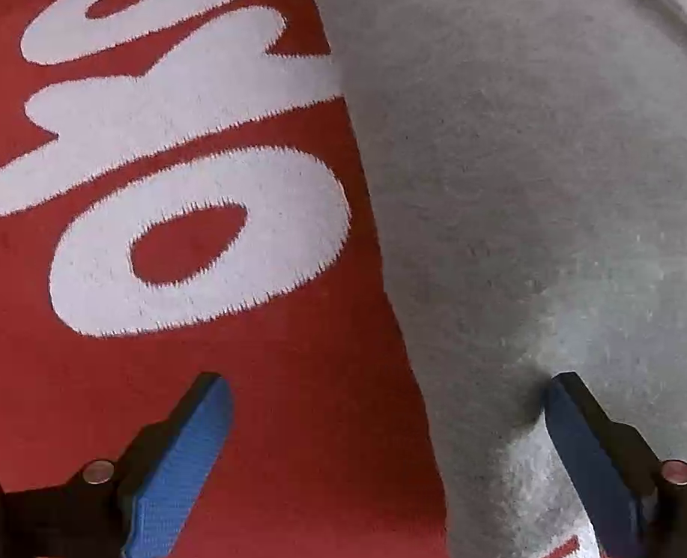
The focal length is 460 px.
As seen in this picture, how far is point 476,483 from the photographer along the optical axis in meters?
0.118

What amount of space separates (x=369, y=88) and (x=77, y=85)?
134 mm

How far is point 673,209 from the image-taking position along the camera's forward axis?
13.8cm

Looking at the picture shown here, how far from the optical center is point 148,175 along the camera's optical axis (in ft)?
0.553

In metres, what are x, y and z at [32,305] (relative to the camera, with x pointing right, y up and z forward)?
(-0.128, -0.013, 0.159)

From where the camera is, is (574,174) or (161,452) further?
(574,174)

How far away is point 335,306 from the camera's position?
6.59 inches

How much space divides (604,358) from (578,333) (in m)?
0.014

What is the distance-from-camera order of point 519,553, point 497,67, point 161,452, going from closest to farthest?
1. point 161,452
2. point 519,553
3. point 497,67

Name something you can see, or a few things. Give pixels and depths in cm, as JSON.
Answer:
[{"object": "red sofa seat", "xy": [10, 416], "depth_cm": 15.5}, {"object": "folded grey garment", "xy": [534, 153], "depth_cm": 13.3}]

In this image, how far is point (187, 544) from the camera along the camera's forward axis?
147 millimetres

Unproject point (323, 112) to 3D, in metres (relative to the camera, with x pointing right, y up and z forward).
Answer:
(-0.009, 0.066, 0.176)

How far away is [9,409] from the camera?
0.510 feet

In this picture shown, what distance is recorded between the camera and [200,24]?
0.592ft

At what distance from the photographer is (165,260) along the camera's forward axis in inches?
6.51

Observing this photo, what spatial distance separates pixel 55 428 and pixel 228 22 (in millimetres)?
188

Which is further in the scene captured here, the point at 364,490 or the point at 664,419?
the point at 364,490

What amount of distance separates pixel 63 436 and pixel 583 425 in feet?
0.590
